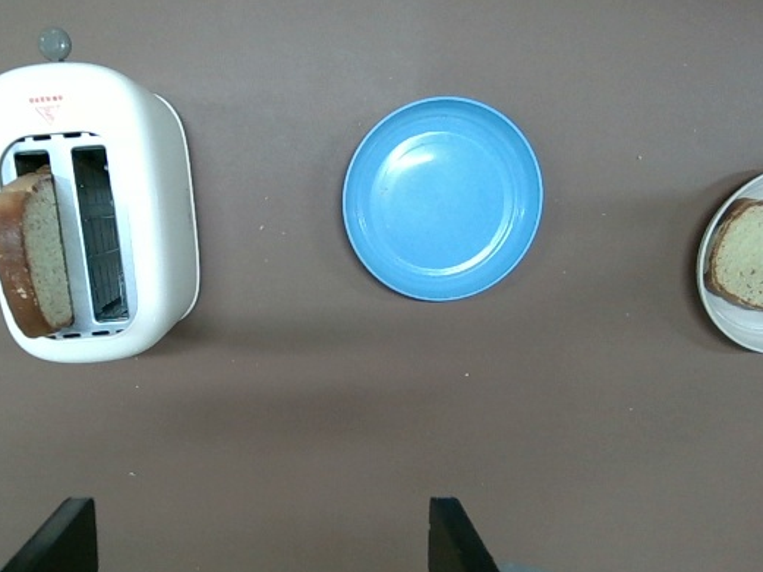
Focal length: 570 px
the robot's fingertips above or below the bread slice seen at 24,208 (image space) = below
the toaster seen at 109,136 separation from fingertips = 32.4 centimeters
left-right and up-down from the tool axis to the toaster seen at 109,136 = 12.7 centimeters left, 15.5 centimeters up
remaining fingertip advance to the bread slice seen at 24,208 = 19.8 centimeters
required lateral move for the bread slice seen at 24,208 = left
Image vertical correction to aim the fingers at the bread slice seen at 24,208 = up
